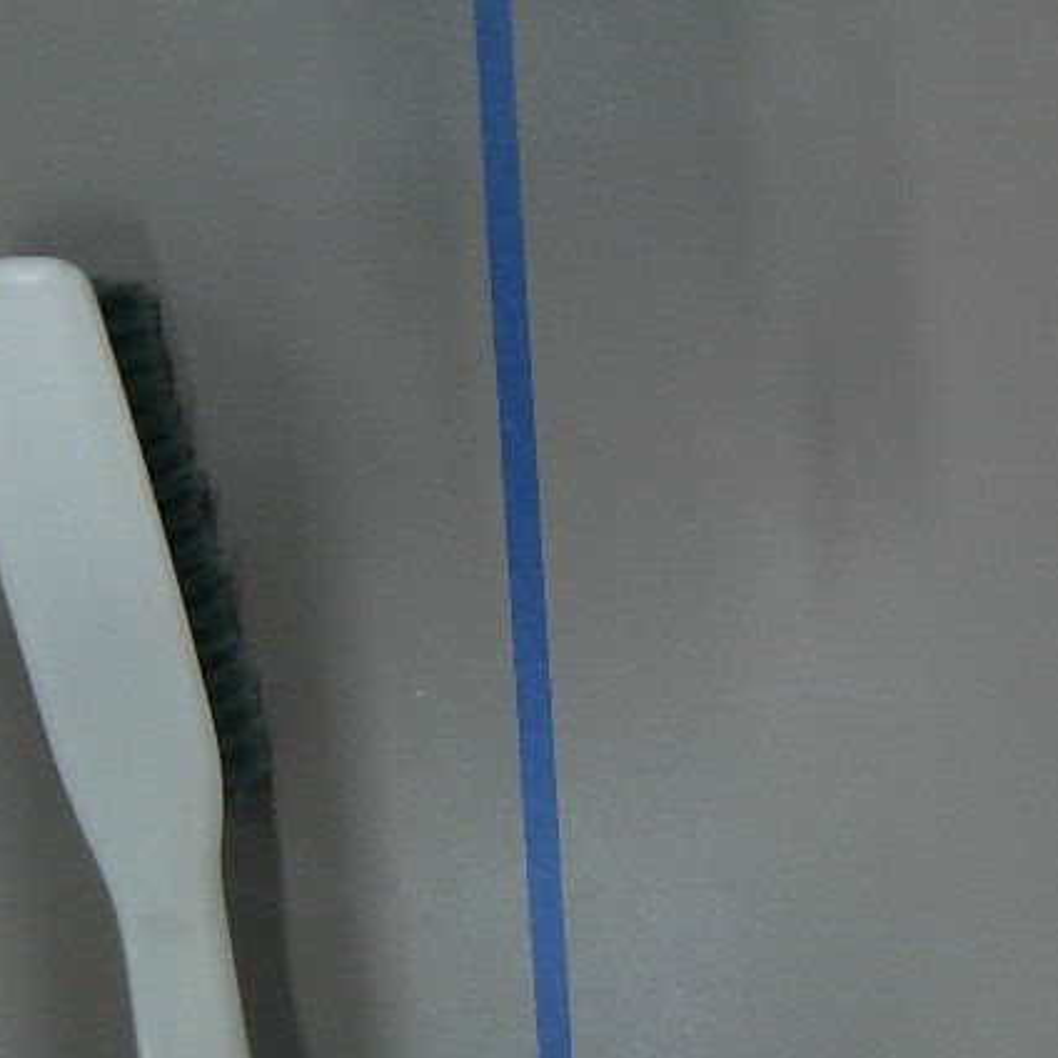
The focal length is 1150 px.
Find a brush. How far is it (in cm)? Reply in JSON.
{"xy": [88, 475], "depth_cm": 27.4}
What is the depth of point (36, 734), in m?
0.323
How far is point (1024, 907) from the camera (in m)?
0.348
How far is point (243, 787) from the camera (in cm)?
32.6
